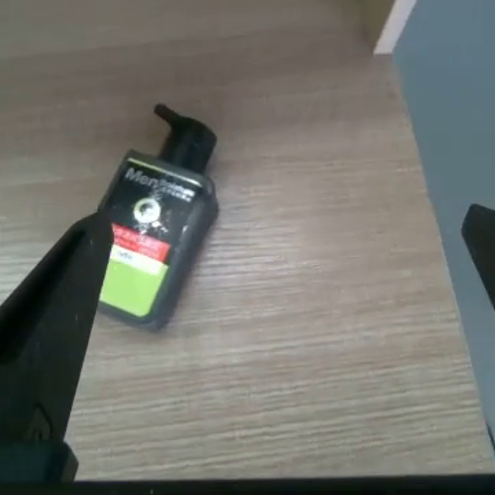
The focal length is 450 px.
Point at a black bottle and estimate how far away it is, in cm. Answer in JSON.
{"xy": [161, 204], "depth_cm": 26.7}
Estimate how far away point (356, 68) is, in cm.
36.7
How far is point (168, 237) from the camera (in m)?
0.262
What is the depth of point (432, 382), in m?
0.298
